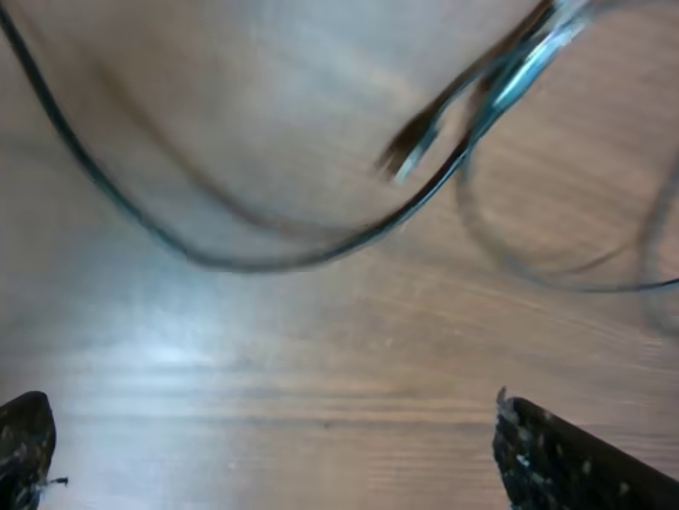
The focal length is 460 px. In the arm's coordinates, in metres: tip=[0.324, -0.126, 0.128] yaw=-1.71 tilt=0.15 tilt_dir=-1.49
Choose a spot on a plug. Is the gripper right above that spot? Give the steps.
Plug: pixel (504, 85)
Going straight down, the gripper lands at: (234, 209)
Error right in the image ≈ 0.123 m
Error up in the image ≈ 0.057 m
Image right, in the arm's axes = (cos(yaw), sin(yaw)) = (cos(-1.71), sin(-1.71)) = (-0.139, -0.990)
Image up, in the arm's axes = (-sin(yaw), cos(yaw)) = (0.990, -0.139)
Move = error right · image right + error up · image up = 0.123 · (-0.139, -0.990) + 0.057 · (0.990, -0.139) = (0.039, -0.130) m
Target = tip + move = (0.324, -0.126) + (0.039, -0.130) = (0.363, -0.256) m
Length of the move = √(0.039² + (-0.130)²) = 0.136 m
Lined up (within 0.02 m)? 0.136 ≥ 0.02, so no
